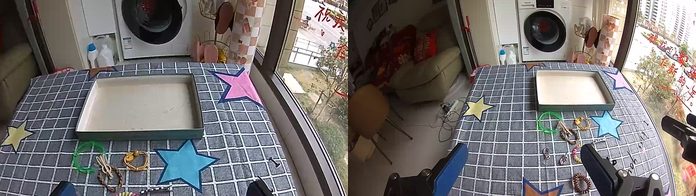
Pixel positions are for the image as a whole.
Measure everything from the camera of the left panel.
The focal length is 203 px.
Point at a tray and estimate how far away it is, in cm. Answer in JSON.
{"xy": [139, 133], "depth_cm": 43.5}
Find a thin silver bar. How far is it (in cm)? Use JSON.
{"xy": [156, 189], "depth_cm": 37.4}
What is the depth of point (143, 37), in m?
1.47
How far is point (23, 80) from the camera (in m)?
1.22
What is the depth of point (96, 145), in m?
0.45
